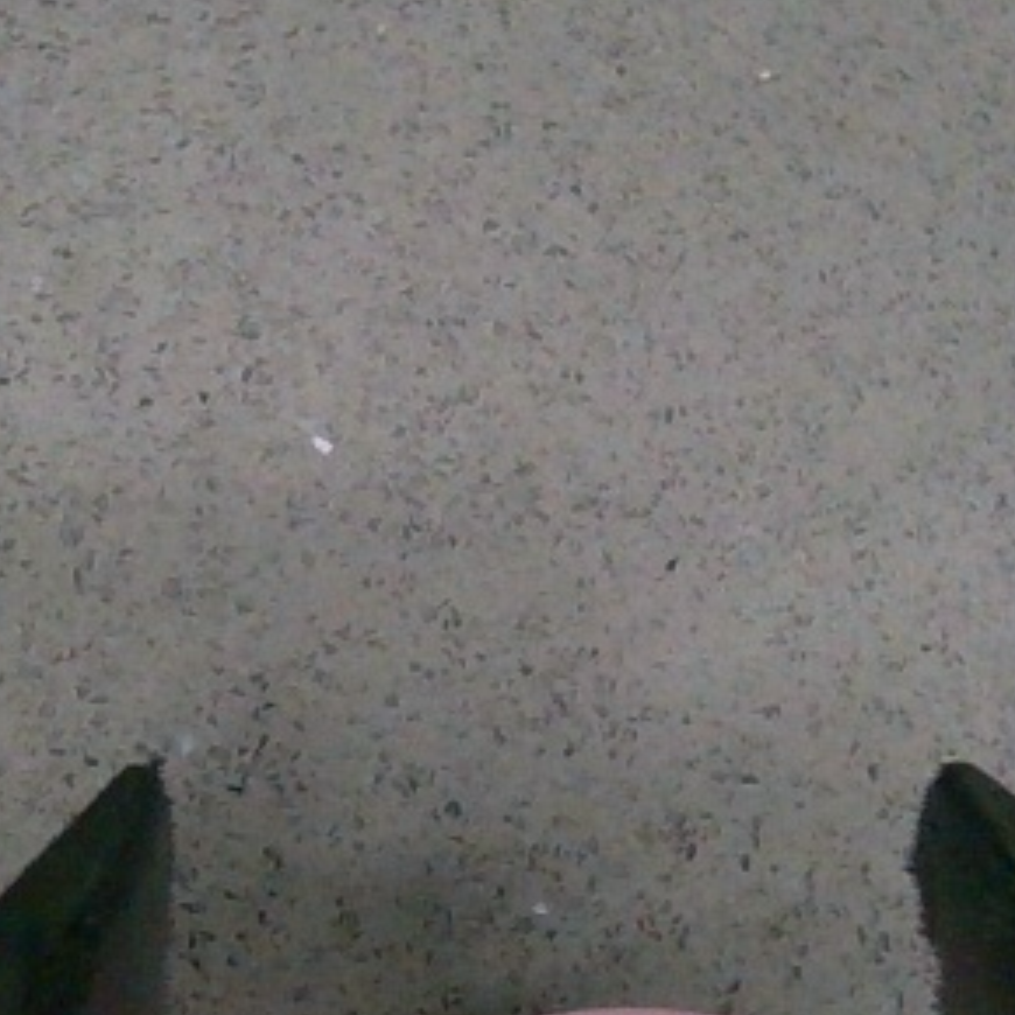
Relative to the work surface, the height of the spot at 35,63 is 0.0 cm.
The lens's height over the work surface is 22.2 cm.
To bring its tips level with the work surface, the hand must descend 12.8 cm.
